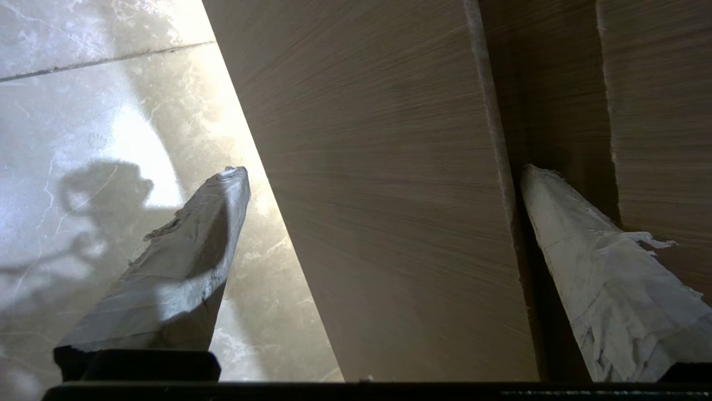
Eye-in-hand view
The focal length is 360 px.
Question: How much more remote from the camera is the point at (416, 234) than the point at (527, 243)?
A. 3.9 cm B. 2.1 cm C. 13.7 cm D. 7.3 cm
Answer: A

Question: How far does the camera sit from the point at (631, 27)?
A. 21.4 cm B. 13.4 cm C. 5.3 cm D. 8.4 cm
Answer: D

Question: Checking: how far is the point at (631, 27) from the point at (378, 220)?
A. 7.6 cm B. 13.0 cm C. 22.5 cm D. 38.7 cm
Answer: B

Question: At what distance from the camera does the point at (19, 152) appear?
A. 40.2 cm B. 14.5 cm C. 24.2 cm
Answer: A

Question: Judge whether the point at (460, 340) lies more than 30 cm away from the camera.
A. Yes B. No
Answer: B

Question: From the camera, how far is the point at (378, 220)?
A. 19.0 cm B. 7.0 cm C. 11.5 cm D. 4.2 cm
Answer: A

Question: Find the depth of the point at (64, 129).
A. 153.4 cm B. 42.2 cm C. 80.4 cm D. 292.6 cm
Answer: B

